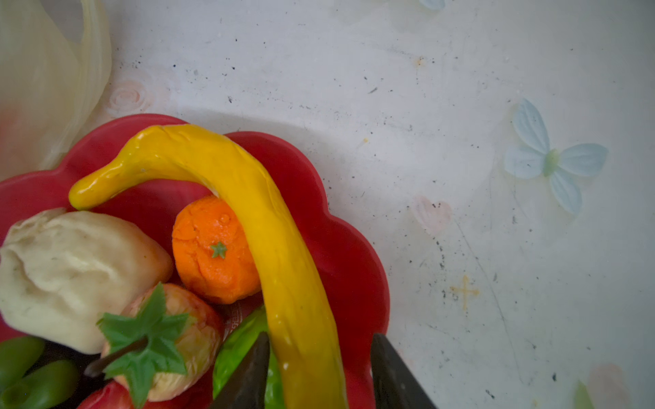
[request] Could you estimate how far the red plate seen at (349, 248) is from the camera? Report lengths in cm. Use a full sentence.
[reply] The red plate seen at (349, 248) appears at a camera distance of 14.8 centimeters.
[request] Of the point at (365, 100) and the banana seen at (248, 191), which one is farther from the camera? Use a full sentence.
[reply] Between the banana seen at (248, 191) and the point at (365, 100), the greater distance from the camera belongs to the point at (365, 100).
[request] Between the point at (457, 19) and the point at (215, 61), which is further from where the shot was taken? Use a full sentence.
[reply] Depth comparison of the point at (215, 61) and the point at (457, 19): the farther is the point at (457, 19).
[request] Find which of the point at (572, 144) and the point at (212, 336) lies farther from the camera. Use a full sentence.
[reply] Given the point at (572, 144) and the point at (212, 336), the farther one from the lens is the point at (572, 144).
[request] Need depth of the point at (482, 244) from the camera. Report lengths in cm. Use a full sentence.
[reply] From the lens, the point at (482, 244) is about 20.6 centimeters away.
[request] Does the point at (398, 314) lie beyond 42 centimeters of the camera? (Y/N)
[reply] N
